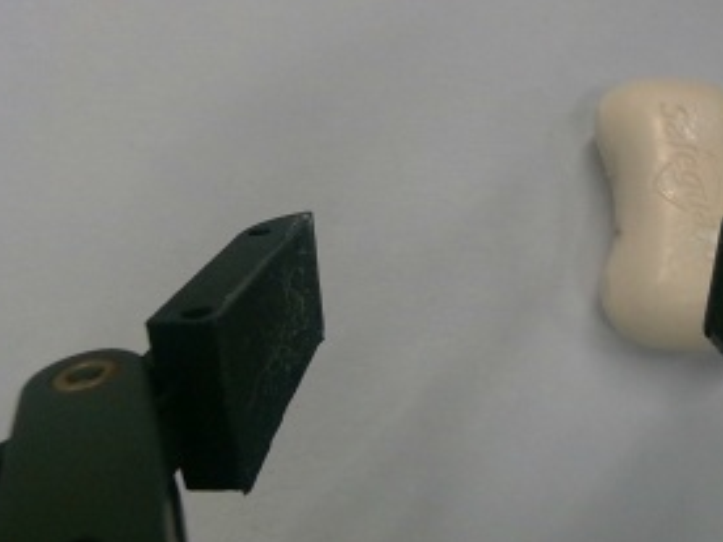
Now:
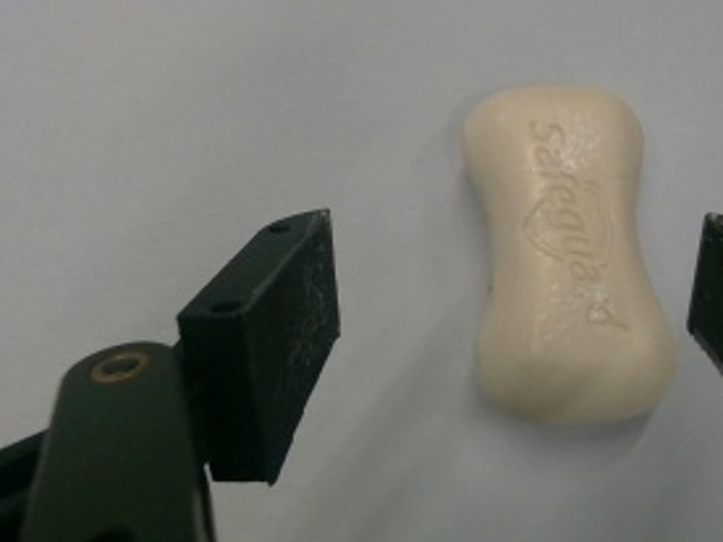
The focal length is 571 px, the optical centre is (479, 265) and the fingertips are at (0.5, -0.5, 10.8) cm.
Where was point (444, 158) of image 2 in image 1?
[570, 134]
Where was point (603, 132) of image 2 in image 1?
[720, 116]
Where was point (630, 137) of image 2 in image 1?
out of view
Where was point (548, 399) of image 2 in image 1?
[669, 318]
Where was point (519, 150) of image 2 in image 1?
[651, 123]
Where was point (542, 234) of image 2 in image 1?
[669, 189]
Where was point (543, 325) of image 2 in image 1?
[670, 257]
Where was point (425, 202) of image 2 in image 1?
[553, 168]
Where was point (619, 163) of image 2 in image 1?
out of view
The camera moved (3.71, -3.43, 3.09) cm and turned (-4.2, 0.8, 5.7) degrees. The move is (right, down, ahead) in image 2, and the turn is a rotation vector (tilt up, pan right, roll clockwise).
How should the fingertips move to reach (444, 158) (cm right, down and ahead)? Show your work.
Same point in image 1: (570, 134)
Lens distortion: small
Corrected for the turn = (570, 134) rotated by (4.2, -0.8, -5.7) degrees = (548, 81)
Parallax in x = 548 - 444 = 104 px
Pixels from centre = 548 - 479 = 69 px
Depth = (focal length * move right - pixels from centre * move ahead) / parallax = (571 * 3.71 - 69 * 3.09) / 104 = (2118.41 - 213.21) / 104 = 1905.2 / 104 = 18.3 cm
Right of the camera = (x - centre x) * depth / focal length = (444 - 479) * 18.3 / 571 = -1.1 cm
Down from the camera = (y - centre y) * depth / focal length = (158 - 265) * 18.3 / 571 = -3.4 cm
Offset = (right, down, depth) - fingertips = (-1.1, -3.4, 18.3) - (0.5, -0.5, 10.8) = (-1.6, -2.9, 7.5) cm
Between the fingers? no
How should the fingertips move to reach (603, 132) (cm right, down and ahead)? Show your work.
Same point in image 1: (720, 116)
Lens distortion: small
Corrected for the turn = (720, 116) rotated by (4.2, -0.8, -5.7) degrees = (698, 48)
Parallax in x = 698 - 603 = 95 px
Pixels from centre = 698 - 479 = 219 px
Depth = (focal length * move right - pixels from centre * move ahead) / parallax = (571 * 3.71 - 219 * 3.09) / 95 = (2118.41 - 676.71) / 95 = 1441.7 / 95 = 15.2 cm
Right of the camera = (x - centre x) * depth / focal length = (603 - 479) * 15.2 / 571 = 3.3 cm
Down from the camera = (y - centre y) * depth / focal length = (132 - 265) * 15.2 / 571 = -3.5 cm
Offset = (right, down, depth) - fingertips = (3.3, -3.5, 15.2) - (0.5, -0.5, 10.8) = (2.8, -3.0, 4.4) cm
Between the fingers? no
